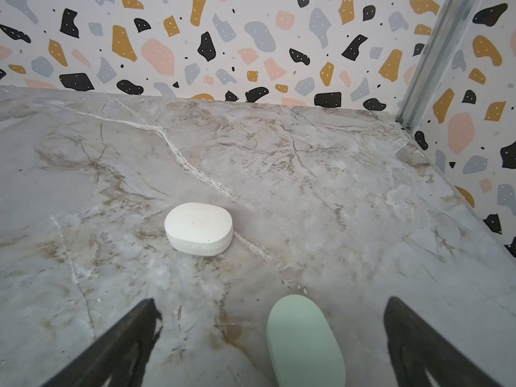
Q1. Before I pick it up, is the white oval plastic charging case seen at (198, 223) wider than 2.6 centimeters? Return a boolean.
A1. True

